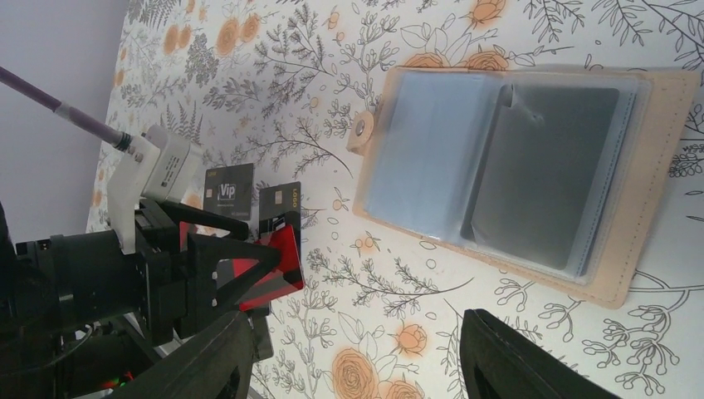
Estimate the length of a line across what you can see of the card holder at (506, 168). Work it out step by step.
Actual size ≈ 15.8 cm
Edge pixels: (381, 97), (659, 193)
Size in the image = √((659 - 381)² + (193 - 97)²) = 294 px
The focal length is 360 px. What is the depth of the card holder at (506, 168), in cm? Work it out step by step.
Distance = focal length × actual size / size in the image = 360 × 15.8 / 294 = 19.3 cm
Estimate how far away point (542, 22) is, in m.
0.189
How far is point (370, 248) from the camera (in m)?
0.243
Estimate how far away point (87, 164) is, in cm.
63.0
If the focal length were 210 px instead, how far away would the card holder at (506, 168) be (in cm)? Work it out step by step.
Distance = focal length × actual size / size in the image = 210 × 15.8 / 294 = 11.3 cm
